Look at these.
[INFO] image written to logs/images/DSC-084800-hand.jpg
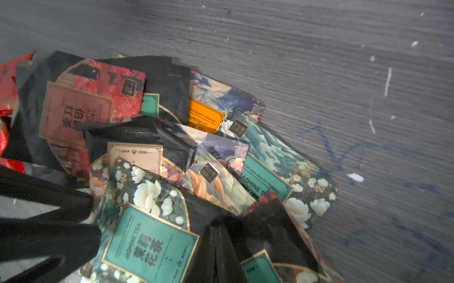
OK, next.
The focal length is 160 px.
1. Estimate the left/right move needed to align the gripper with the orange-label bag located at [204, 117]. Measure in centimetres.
Maybe 1.2 centimeters left.
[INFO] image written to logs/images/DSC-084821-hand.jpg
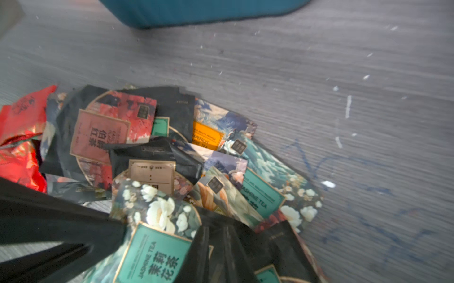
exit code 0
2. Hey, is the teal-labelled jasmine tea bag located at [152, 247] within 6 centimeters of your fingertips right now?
yep
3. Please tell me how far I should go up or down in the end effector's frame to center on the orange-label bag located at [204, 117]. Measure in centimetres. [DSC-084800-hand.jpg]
A correction of 5.5 centimeters up.
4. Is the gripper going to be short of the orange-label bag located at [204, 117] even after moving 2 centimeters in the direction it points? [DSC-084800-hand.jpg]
yep
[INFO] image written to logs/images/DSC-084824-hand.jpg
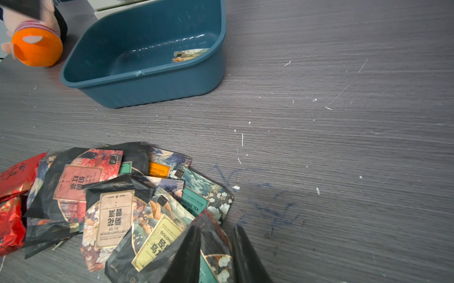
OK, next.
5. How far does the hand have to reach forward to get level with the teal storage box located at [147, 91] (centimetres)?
16.6 centimeters more.
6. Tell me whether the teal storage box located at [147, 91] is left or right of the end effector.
I'd say left.
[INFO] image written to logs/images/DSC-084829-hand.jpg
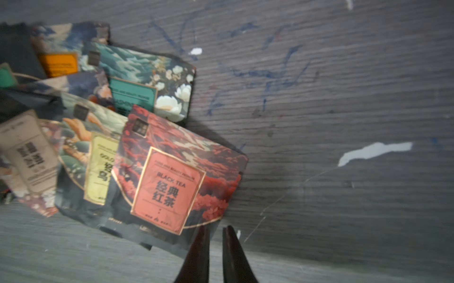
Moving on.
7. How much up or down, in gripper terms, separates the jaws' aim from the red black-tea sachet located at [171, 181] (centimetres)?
It's 2.6 centimeters up.
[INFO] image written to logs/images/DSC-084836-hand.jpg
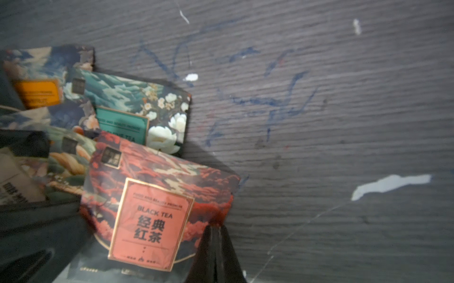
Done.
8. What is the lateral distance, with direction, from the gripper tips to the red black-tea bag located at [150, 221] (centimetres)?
Roughly 3.7 centimeters left for the red black-tea bag located at [150, 221].
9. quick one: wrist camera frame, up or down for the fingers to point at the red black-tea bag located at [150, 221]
I'd say up.
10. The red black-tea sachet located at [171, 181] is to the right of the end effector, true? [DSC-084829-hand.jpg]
nope
